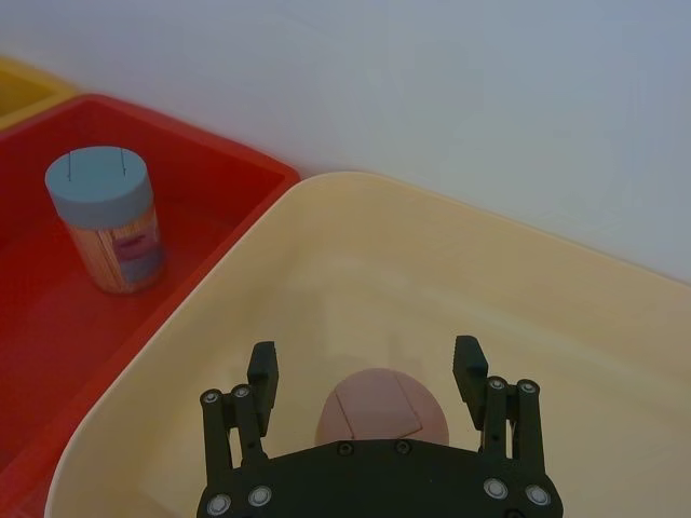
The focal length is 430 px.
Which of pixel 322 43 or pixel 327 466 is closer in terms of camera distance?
pixel 327 466

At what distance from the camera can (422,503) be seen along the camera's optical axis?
0.313ft

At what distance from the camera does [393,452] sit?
0.357 ft

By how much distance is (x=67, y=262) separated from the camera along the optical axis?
0.891 feet

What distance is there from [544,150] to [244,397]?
190 mm

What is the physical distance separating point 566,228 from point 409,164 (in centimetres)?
9.8

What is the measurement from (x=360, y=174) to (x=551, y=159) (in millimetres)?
107

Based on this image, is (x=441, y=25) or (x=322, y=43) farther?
(x=322, y=43)

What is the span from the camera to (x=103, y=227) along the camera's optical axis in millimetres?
221

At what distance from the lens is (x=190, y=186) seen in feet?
0.995

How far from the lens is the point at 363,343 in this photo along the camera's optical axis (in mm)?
267

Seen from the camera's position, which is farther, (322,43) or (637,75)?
(322,43)

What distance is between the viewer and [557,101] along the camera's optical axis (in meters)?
0.204

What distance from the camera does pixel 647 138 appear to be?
198 millimetres

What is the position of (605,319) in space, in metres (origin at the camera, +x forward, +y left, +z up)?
(0.263, -0.161, -0.038)

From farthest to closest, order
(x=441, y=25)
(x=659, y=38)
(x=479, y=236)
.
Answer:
(x=479, y=236), (x=441, y=25), (x=659, y=38)

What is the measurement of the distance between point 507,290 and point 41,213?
32.0 cm

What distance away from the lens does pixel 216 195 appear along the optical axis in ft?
0.983

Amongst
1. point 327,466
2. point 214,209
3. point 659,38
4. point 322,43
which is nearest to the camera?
point 327,466

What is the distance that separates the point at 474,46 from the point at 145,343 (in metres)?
0.200

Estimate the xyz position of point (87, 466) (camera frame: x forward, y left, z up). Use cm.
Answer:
(14.6, 9.0, -7.2)

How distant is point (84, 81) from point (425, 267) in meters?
0.284

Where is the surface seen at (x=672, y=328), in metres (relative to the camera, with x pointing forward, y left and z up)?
(0.248, -0.191, -0.041)
